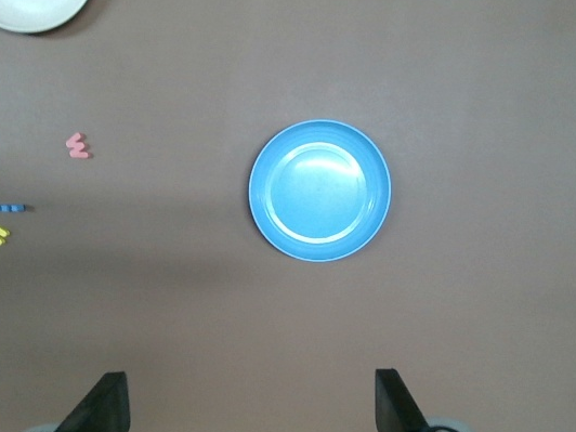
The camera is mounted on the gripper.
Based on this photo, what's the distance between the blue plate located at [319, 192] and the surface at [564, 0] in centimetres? 42.5 cm
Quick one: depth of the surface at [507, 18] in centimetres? 58.2 cm
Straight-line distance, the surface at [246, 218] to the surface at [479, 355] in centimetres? 41.6 cm
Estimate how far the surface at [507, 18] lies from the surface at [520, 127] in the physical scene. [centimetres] 14.9 cm
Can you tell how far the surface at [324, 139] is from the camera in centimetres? 58.9 cm
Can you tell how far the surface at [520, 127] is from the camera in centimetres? 60.2 cm
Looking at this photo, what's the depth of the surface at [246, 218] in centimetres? 60.5 cm
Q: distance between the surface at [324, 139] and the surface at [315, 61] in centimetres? 10.7 cm
